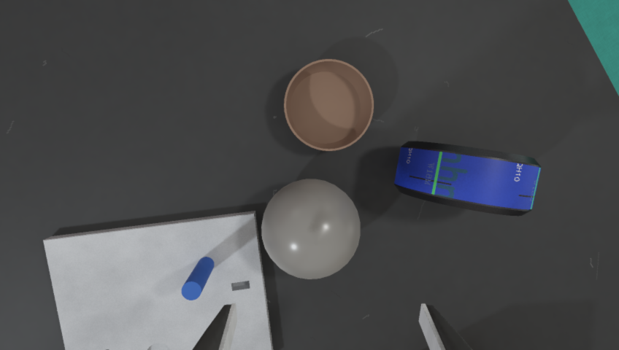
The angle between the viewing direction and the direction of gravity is 8 deg.
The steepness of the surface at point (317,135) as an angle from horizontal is 0 deg.
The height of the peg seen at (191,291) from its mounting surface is 4.5 cm.
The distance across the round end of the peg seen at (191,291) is 1.2 cm.
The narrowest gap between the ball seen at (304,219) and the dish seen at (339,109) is 2.1 cm.
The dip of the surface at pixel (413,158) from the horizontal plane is 73 deg.
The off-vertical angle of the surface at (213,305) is 90 deg.
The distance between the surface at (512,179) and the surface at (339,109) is 12.2 cm.
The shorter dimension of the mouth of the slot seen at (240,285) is 0.6 cm.
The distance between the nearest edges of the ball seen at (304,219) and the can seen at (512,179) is 3.1 cm.
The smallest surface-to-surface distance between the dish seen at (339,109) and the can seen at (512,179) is 2.6 cm.
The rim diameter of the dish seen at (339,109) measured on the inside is 5.9 cm.
